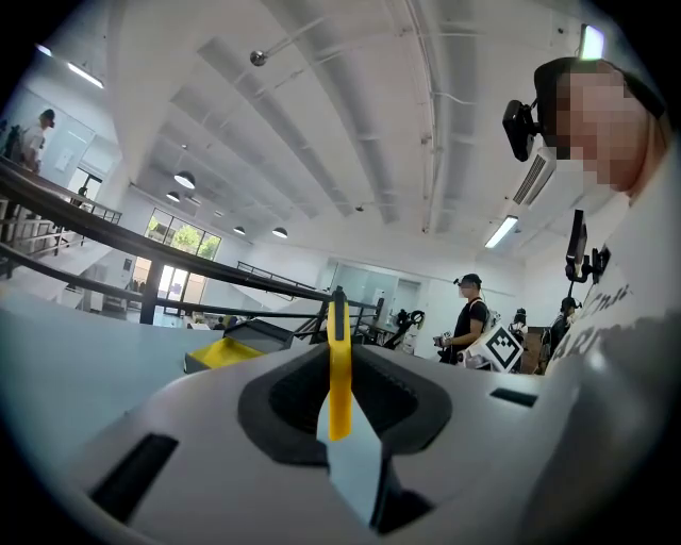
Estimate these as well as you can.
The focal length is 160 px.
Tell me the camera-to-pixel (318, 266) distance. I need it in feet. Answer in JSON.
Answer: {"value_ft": 18.3}
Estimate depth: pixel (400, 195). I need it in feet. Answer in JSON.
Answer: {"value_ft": 11.5}
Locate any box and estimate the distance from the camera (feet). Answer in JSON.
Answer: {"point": [239, 345], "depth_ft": 1.6}
